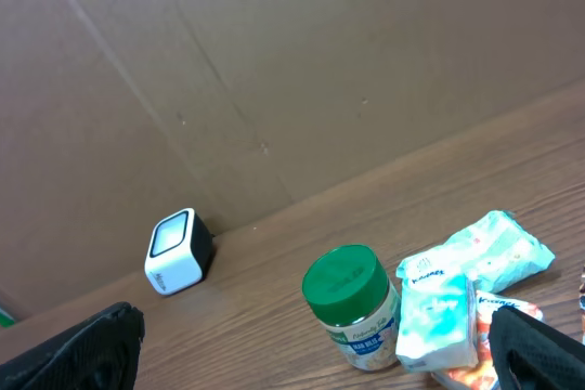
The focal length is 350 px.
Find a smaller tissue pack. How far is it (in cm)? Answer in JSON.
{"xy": [436, 346], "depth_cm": 22.6}
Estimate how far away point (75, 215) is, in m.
0.719
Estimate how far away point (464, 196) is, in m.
0.432
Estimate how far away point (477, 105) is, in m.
0.570
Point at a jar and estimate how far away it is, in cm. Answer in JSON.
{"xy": [349, 290], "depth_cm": 25.4}
